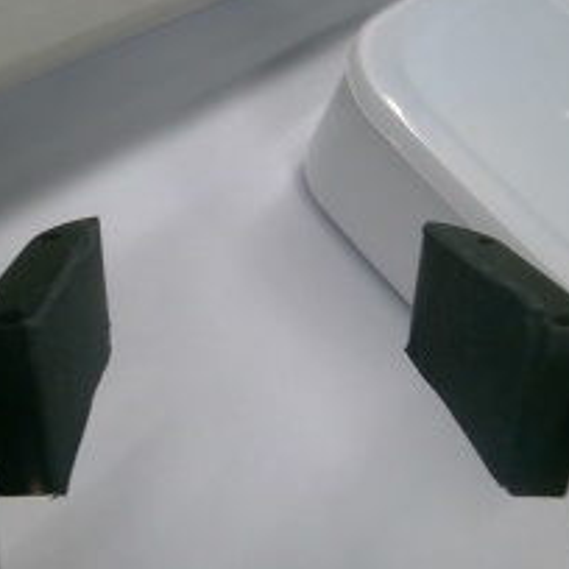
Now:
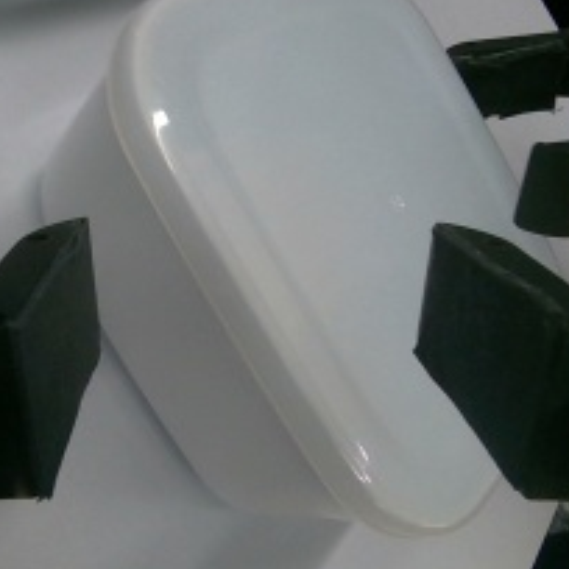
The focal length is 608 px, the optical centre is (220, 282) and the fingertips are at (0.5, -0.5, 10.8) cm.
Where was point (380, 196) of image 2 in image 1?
[557, 113]
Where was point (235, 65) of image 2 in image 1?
[429, 52]
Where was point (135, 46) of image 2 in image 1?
[365, 54]
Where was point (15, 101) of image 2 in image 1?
[274, 125]
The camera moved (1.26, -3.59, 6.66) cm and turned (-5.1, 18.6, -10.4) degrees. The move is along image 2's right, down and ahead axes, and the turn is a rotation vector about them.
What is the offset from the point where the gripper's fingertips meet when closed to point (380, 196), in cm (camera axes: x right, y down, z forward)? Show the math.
Match in image 1: (557, 113)
Lens distortion: small
With the camera's turn undone = (557, 113) rotated by (5.1, -18.6, 10.4) degrees = (363, 118)
Parallax in y = 118 - 196 = -78 px
Pixels from centre = 118 - 282 = -164 px
Depth = (focal length * move down - pixels from centre * move ahead) / parallax = (608 * (-3.59) - (-164) * 6.66) / (-78) = (-2182.72 - (-1092.24)) / (-78) = -1090.48 / (-78) = 14.0 cm
Right of the camera = (x - centre x) * depth / focal length = (380 - 220) * 14.0 / 608 = 3.7 cm
Down from the camera = (y - centre y) * depth / focal length = (196 - 282) * 14.0 / 608 = -2.0 cm
Offset = (right, down, depth) - fingertips = (3.7, -2.0, 14.0) - (0.5, -0.5, 10.8) = (3.2, -1.5, 3.2) cm
Is that point where the fingertips would close? no
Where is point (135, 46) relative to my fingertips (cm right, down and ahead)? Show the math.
Match in image 1: (365, 54)
Lens distortion: small
With the camera's turn undone = (365, 54) rotated by (5.1, -18.6, 10.4) degrees = (211, 12)
Parallax in x = 211 - 135 = 76 px
Pixels from centre = 211 - 220 = -9 px
Depth = (focal length * move right - pixels from centre * move ahead) / parallax = (608 * 1.26 - (-9) * 6.66) / 76 = (766.08 - (-59.94)) / 76 = 826.02 / 76 = 10.9 cm
Right of the camera = (x - centre x) * depth / focal length = (135 - 220) * 10.9 / 608 = -1.5 cm
Down from the camera = (y - centre y) * depth / focal length = (46 - 282) * 10.9 / 608 = -4.2 cm
Offset = (right, down, depth) - fingertips = (-1.5, -4.2, 10.9) - (0.5, -0.5, 10.8) = (-2.0, -3.7, 0.1) cm
Is that point where the fingertips would close? no
